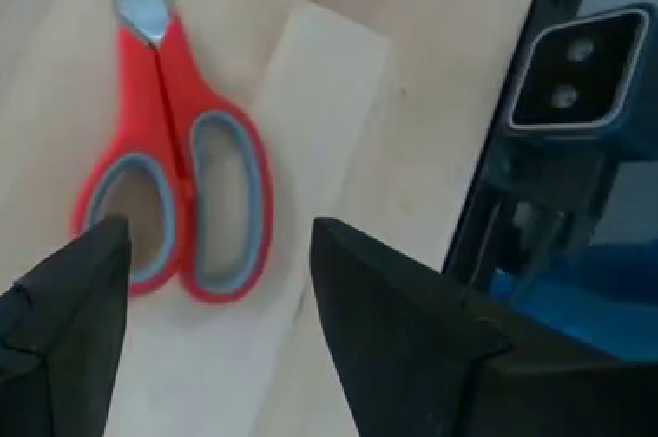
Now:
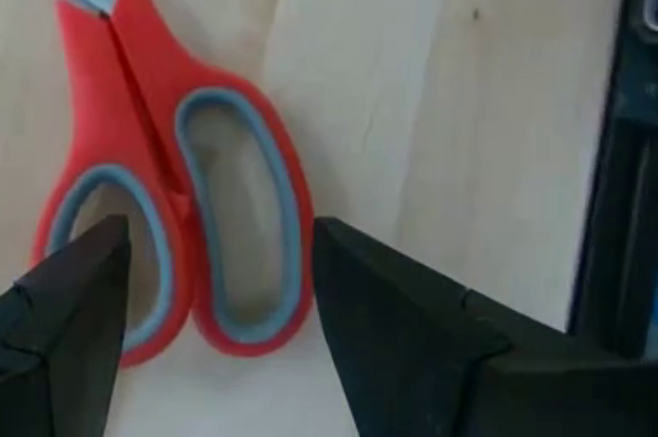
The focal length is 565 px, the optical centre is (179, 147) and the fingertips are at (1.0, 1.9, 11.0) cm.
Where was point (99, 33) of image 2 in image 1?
[147, 58]
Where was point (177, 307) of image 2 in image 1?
[171, 261]
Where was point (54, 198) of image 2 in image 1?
[97, 171]
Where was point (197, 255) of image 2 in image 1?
[190, 228]
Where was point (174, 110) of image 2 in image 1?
[191, 122]
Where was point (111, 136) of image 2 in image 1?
[144, 132]
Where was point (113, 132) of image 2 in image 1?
[146, 130]
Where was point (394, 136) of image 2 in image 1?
[335, 167]
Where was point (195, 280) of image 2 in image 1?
[186, 245]
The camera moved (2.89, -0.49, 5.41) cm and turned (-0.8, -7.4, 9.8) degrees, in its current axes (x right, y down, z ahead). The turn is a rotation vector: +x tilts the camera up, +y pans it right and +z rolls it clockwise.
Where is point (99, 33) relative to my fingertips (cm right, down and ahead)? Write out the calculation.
Same point in image 1: (147, 58)
Lens distortion: small
With the camera's turn undone = (147, 58) rotated by (0.8, 7.4, -9.8) degrees = (204, 51)
Disparity in x = 204 − 99 = 105 px
Pixels from centre = 204 − 179 = 25 px
Depth = (focal length × move right − pixels from centre × move ahead) / disparity = (565 × 2.89 − 25 × 5.41) / 105 = (1632.85 − 135.25) / 105 = 1497.6 / 105 = 14.3 cm
Right of the camera = (x − centre x) × depth / focal length = (99 − 179) × 14.3 / 565 = -2.0 cm
Down from the camera = (y − centre y) × depth / focal length = (33 − 147) × 14.3 / 565 = -2.9 cm
Offset = (right, down, depth) − fingertips = (-2.0, -2.9, 14.3) − (1.0, 1.9, 11.0) = (-3.0, -4.8, 3.3) cm
Would closing now pinch that exact spot? no
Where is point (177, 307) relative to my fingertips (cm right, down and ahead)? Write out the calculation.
Same point in image 1: (171, 261)
Lens distortion: small
With the camera's turn undone = (171, 261) rotated by (0.8, 7.4, -9.8) degrees = (263, 247)
Disparity in x = 263 − 177 = 86 px
Pixels from centre = 263 − 179 = 84 px
Depth = (focal length × move right − pixels from centre × move ahead) / disparity = (565 × 2.89 − 84 × 5.41) / 86 = (1632.85 − 454.44) / 86 = 1178.41 / 86 = 13.7 cm
Right of the camera = (x − centre x) × depth / focal length = (177 − 179) × 13.7 / 565 = 0.0 cm
Down from the camera = (y − centre y) × depth / focal length = (307 − 147) × 13.7 / 565 = 3.9 cm
Offset = (right, down, depth) − fingertips = (0.0, 3.9, 13.7) − (1.0, 1.9, 11.0) = (-1.0, 2.0, 2.7) cm
Would closing now pinch that exact spot? no
